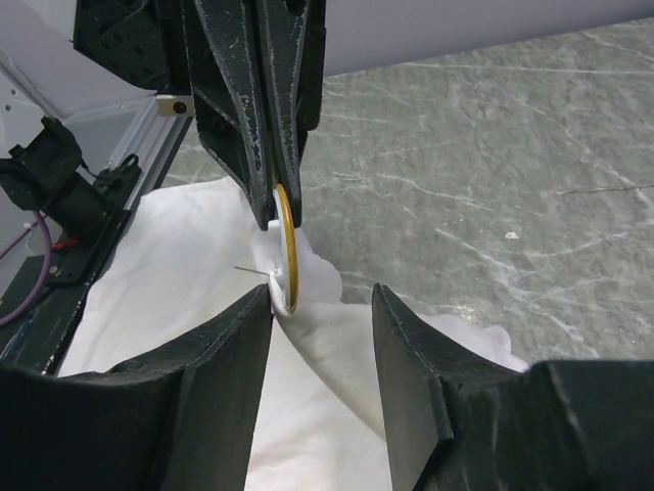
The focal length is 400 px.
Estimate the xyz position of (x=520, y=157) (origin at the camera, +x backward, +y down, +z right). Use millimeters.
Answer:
(-418, -90, 194)

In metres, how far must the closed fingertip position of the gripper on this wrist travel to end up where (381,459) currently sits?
0.193

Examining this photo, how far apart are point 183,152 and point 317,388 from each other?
419 mm

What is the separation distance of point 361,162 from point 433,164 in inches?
3.34

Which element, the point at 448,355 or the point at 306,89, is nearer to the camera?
the point at 448,355

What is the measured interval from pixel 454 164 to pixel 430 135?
0.058 m

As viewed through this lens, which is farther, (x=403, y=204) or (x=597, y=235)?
(x=403, y=204)

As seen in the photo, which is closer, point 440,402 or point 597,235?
point 440,402

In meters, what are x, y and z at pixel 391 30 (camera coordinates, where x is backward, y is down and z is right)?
(-0.571, -0.305, 0.082)

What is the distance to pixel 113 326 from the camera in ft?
1.369

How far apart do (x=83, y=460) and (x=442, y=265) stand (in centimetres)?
34.5

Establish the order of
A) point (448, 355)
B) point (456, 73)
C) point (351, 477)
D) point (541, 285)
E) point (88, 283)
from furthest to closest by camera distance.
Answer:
point (456, 73), point (88, 283), point (541, 285), point (351, 477), point (448, 355)

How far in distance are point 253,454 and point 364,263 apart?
18.8 centimetres

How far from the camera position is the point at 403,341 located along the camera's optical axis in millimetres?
90

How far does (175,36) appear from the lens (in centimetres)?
17.9

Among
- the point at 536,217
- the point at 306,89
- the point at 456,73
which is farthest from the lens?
the point at 456,73

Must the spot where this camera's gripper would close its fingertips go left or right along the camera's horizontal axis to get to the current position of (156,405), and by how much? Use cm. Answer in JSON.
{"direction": "left", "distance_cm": 1.9}

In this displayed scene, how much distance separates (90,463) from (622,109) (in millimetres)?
529

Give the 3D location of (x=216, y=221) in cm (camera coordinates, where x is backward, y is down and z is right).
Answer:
(-47.4, -2.6, -14.0)

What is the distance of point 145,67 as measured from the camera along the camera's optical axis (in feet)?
0.858

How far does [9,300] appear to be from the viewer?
1.583 feet

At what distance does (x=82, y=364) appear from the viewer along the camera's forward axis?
15.74 inches

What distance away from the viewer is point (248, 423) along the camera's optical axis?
4.33 inches

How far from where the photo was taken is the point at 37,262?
514 mm

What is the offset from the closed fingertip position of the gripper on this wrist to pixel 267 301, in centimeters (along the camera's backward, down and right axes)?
(1.3, 0.1, -1.8)

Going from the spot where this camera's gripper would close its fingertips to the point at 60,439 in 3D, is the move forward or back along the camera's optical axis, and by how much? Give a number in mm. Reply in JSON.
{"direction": "back", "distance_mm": 108}

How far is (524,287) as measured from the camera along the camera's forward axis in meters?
0.333
